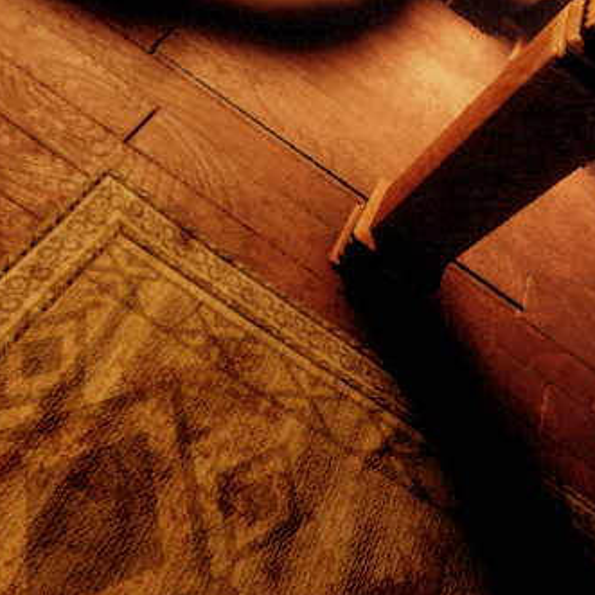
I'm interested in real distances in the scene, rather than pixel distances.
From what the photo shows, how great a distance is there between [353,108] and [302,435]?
67.0 inches

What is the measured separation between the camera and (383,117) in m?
2.91

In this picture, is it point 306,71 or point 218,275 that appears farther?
point 306,71

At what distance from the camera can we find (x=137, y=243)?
6.16 feet

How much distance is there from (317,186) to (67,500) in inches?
62.1

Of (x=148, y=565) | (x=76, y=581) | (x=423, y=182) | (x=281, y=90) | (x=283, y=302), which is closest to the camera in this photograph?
(x=76, y=581)

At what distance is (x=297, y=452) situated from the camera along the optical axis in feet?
5.93

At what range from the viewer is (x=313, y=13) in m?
3.07

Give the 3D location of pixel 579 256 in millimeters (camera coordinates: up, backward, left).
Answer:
(218, -3130, -1432)

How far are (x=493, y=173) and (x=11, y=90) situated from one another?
1.66 m

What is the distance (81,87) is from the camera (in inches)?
82.8

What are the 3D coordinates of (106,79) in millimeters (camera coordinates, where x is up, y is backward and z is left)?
(857, -2178, 757)

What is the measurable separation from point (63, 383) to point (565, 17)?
169 cm

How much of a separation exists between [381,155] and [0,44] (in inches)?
66.6

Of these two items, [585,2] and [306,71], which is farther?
[306,71]

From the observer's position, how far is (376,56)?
315cm

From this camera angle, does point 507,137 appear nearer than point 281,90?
Yes

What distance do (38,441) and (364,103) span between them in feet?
7.25

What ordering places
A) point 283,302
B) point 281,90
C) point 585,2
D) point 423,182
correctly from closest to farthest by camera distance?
point 585,2
point 423,182
point 283,302
point 281,90

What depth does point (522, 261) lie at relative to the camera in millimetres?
2877

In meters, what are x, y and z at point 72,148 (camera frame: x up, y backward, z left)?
(0.53, -1.96, 0.80)

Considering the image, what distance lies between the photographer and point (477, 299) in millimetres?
2595

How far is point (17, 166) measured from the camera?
71.7 inches
